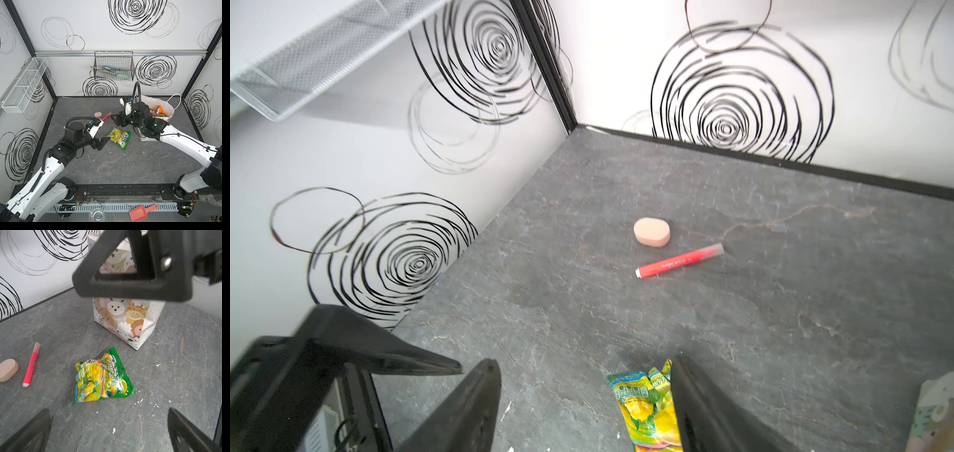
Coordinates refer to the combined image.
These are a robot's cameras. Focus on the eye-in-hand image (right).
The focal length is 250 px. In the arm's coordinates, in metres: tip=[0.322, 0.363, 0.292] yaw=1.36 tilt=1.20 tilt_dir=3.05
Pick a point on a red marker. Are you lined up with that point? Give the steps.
Red marker: at (677, 264)
Where the gripper would land if it went straight down: (653, 428)
Gap right in the picture ≈ 0.065 m
Gap up in the picture ≈ 0.191 m
Picture right, in the arm's axes = (cos(yaw), sin(yaw)) = (cos(1.36), sin(1.36)) = (0.209, 0.978)
Picture up, in the arm's axes = (-sin(yaw), cos(yaw)) = (-0.978, 0.209)
Move = gap right · picture right + gap up · picture up = 0.065 · (0.209, 0.978) + 0.191 · (-0.978, 0.209) = (-0.173, 0.103) m
Target = tip + move = (0.322, 0.363) + (-0.173, 0.103) = (0.149, 0.466) m
Distance to move = √((-0.173)² + 0.103²) = 0.201 m
Lined up (within 0.02 m)? 0.201 ≥ 0.02, so no
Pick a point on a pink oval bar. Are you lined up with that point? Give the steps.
Pink oval bar: at (651, 231)
Where the gripper would land if it went straight down: (653, 428)
Gap right in the picture ≈ 0.037 m
Gap up in the picture ≈ 0.245 m
Picture right, in the arm's axes = (cos(yaw), sin(yaw)) = (cos(1.36), sin(1.36)) = (0.209, 0.978)
Picture up, in the arm's axes = (-sin(yaw), cos(yaw)) = (-0.978, 0.209)
Move = gap right · picture right + gap up · picture up = 0.037 · (0.209, 0.978) + 0.245 · (-0.978, 0.209) = (-0.232, 0.087) m
Target = tip + move = (0.322, 0.363) + (-0.232, 0.087) = (0.090, 0.450) m
Distance to move = √((-0.232)² + 0.087²) = 0.248 m
Lined up (within 0.02 m)? 0.248 ≥ 0.02, so no
